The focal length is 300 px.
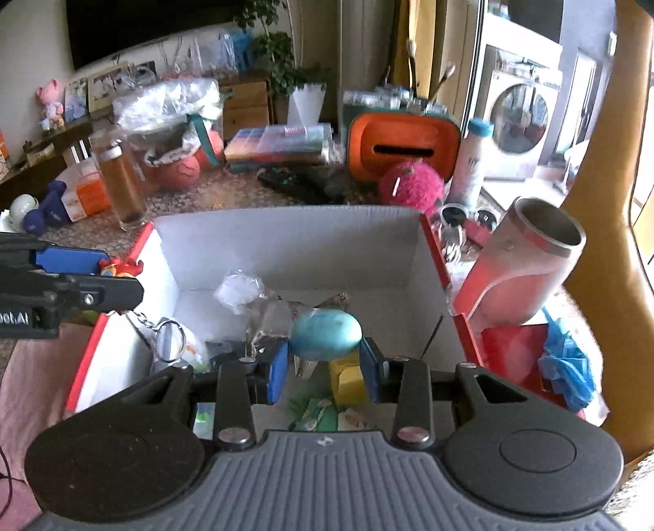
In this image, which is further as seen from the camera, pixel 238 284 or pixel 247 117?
pixel 247 117

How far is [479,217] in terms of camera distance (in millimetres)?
452

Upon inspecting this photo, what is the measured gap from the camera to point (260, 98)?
1484 millimetres

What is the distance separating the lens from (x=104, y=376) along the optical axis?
7.44 inches

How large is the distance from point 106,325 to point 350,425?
0.21m

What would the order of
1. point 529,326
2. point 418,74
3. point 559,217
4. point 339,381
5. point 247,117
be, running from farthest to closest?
point 247,117, point 418,74, point 529,326, point 559,217, point 339,381

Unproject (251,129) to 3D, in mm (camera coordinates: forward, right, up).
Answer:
(635, -168, 329)

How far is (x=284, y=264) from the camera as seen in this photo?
33.6 cm

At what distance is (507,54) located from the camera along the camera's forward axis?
1.13m

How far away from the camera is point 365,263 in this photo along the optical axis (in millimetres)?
337

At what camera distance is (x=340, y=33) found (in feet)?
4.31

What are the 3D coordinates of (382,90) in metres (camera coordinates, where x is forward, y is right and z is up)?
(0.452, 0.100, 0.313)

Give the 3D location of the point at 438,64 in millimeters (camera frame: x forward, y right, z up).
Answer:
(1196, 573, 1045)

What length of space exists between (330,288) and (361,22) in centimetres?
158.6

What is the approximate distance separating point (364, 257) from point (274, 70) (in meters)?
1.63

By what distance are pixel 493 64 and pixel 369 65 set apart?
696 mm

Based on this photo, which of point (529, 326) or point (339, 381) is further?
point (529, 326)

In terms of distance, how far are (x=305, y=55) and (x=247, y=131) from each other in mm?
1288

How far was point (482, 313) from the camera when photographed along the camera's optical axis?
0.31m

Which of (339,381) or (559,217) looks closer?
(339,381)

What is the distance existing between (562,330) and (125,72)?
238.3 cm

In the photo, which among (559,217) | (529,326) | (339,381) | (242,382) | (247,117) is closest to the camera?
(242,382)

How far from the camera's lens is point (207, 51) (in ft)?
4.47
